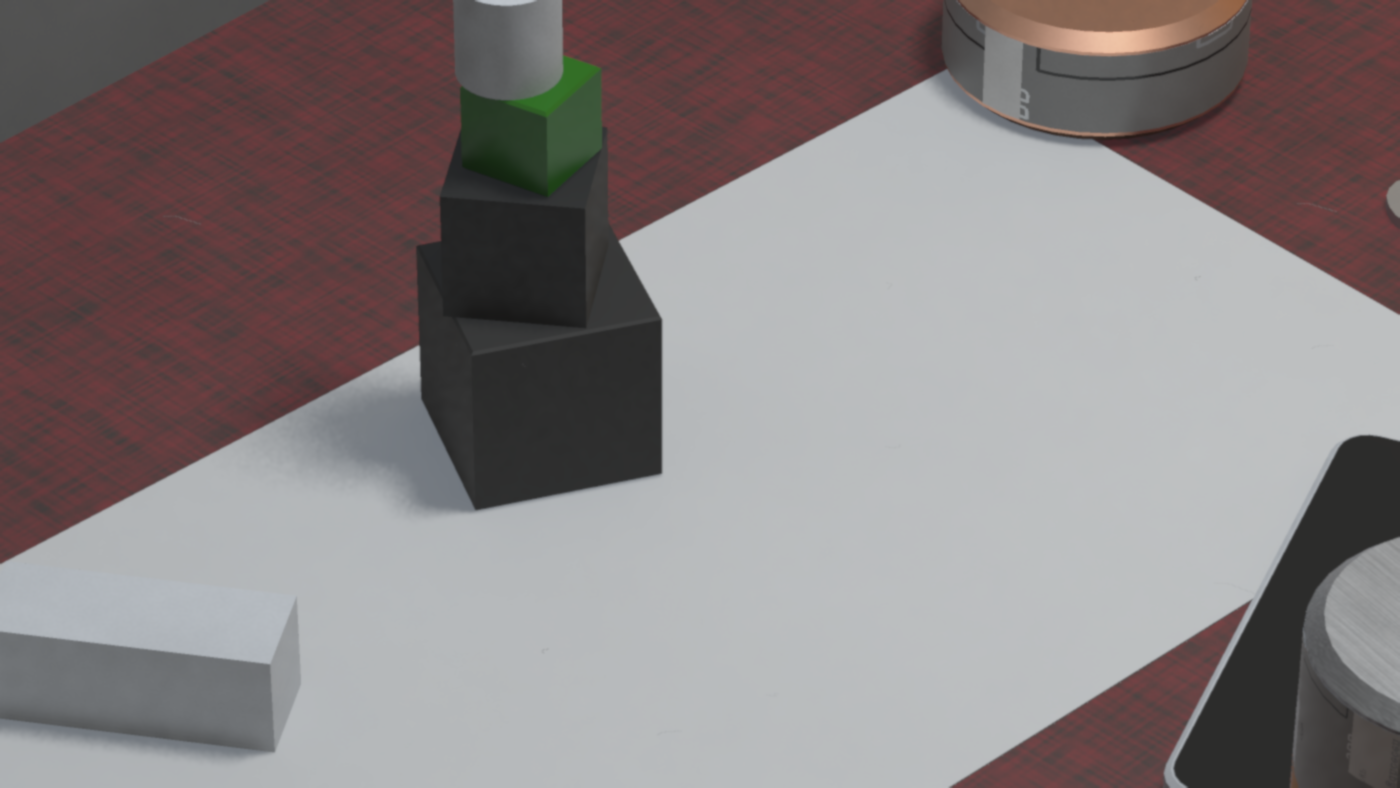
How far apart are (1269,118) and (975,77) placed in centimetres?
8.2

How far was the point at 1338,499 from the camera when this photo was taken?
1404 millimetres

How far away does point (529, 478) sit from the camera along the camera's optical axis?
1411 millimetres

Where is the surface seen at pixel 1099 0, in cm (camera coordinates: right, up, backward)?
(10.9, 10.7, -153.8)

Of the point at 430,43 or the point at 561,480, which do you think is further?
the point at 430,43

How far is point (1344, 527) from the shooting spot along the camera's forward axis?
4.576 feet

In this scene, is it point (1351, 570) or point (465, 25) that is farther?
point (465, 25)

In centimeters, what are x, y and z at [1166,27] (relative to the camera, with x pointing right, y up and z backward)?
(12.6, 9.9, -152.8)

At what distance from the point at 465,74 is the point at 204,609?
0.144 m

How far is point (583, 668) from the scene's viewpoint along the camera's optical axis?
136.3 centimetres

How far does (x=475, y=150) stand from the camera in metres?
1.377

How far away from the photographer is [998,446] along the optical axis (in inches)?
56.48

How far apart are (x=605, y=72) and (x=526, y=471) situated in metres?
0.197

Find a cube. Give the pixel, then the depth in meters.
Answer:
(535, 131), 1.363 meters

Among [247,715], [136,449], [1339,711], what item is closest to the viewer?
[1339,711]

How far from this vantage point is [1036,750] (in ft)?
4.395

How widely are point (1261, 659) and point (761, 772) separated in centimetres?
12.4

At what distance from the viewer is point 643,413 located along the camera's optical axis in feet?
4.628
